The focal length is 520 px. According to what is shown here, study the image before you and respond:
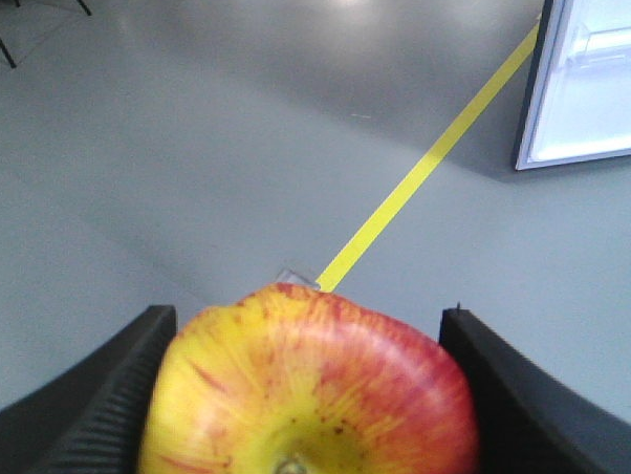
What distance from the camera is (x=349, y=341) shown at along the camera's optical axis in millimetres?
98

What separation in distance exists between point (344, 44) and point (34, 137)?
1245mm

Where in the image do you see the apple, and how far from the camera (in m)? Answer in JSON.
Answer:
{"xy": [313, 390], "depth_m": 0.096}

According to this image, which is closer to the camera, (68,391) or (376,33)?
(68,391)

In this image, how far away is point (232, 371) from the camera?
9.2 cm

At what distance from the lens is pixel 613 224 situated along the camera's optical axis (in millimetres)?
1324

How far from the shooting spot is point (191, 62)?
7.014 feet

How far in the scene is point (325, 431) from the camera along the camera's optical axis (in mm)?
97

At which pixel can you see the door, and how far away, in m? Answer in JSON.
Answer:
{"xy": [594, 74], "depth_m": 1.189}

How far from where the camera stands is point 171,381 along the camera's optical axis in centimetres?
8.4

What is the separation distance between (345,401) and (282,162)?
1.582m

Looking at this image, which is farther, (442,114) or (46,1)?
(46,1)

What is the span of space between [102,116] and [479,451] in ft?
6.984

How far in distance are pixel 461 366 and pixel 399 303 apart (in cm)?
118.9

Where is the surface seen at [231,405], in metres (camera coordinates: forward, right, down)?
(0.093, -0.015, 0.030)

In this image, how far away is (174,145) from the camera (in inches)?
70.38

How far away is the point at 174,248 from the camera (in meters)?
1.482

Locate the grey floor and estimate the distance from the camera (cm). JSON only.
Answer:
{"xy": [186, 137], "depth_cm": 181.0}

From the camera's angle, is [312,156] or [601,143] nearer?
[601,143]

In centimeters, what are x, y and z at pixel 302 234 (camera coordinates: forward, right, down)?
(144.6, -3.6, -0.8)
